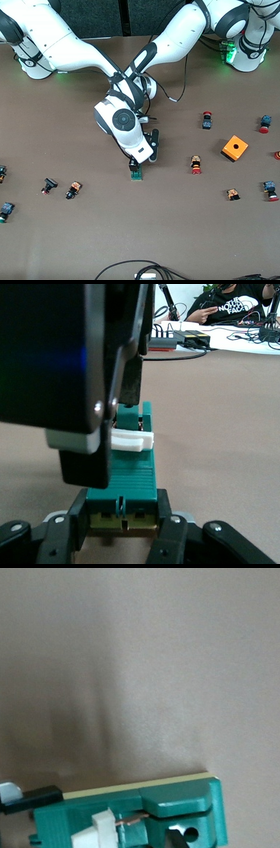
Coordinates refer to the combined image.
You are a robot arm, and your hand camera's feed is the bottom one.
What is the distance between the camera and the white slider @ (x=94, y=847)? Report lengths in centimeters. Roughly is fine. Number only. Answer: 16
